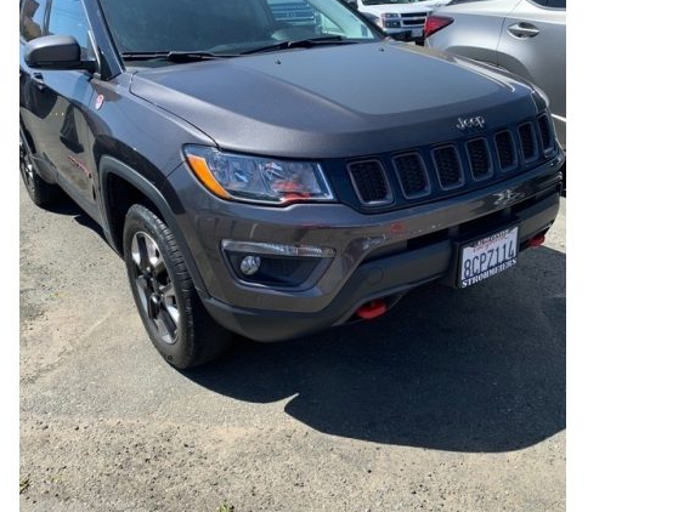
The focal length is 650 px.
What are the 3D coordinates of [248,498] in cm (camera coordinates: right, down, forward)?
(-33, 85, 230)

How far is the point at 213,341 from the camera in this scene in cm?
271

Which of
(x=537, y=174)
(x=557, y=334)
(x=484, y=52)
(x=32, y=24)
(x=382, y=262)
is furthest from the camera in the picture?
(x=484, y=52)

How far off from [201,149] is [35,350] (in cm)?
158

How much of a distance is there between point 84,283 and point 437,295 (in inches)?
81.4

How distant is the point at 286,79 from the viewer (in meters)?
2.62

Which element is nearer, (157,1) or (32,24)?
(157,1)

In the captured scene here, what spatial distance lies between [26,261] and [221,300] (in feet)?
7.66

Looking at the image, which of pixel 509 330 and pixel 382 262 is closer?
pixel 382 262

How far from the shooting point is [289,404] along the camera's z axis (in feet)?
9.05

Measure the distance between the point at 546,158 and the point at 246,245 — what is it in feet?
4.52

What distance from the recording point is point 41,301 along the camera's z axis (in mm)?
3597

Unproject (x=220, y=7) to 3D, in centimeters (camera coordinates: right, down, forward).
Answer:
(-63, -130, 332)

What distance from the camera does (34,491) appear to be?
235 centimetres

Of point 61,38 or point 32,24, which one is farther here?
point 32,24

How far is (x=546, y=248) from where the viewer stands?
4093 millimetres

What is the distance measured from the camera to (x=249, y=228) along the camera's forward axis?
221 centimetres

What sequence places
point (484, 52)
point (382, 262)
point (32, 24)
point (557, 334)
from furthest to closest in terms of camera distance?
point (484, 52) → point (32, 24) → point (557, 334) → point (382, 262)

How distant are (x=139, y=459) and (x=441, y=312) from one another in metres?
1.66

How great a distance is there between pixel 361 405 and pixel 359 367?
0.89ft

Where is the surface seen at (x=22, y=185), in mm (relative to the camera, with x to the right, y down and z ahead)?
(-2895, -642, 5677)

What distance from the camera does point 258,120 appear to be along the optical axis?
2.28 meters

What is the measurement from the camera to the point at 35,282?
12.5 feet
